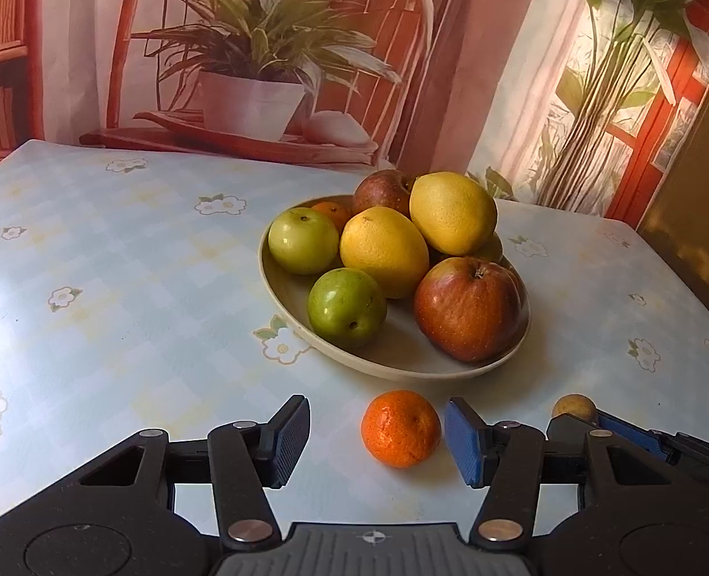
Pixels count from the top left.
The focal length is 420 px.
### Depth check: is the surface at (149, 187) in front of the surface at (146, 466) from the camera's point of view? (yes/no)
no

### Which is at a greater distance from the camera, the surface at (195, 296) or the loose mandarin @ (401, 428)? Answer in a sentence.
Looking at the surface at (195, 296) and the loose mandarin @ (401, 428), the one further back is the surface at (195, 296).

### is the camera less than 7 inches away from the surface at (463, 396)
(yes/no)
no

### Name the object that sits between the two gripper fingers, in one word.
Mandarin

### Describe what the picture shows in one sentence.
A black gripper reaches over a floral tablecloth towards a small orange fruit, with a bowl of mixed fruit behind it and a backdrop of plants and a red chair.

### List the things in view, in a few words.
Fruit, bowl, tablecloth, gripper, potted plant, chair

### How far away from the viewer does the surface at (449, 254) sit? Answer in a sentence.
The estimated depth of the surface at (449, 254) from the camera is 11.2 inches.

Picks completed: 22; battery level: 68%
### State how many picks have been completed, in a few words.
22 picks

